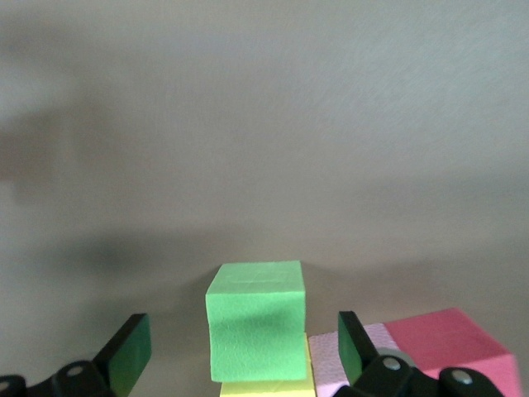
**Would the claim 'the green block located at (x=254, y=299) sits to the left of the pink block located at (x=440, y=339) from the camera's view' be accurate?**
yes

**If the green block located at (x=254, y=299) were nudged slightly rightward in the image, would it get farther sideways from the pink block located at (x=440, y=339)?**
no

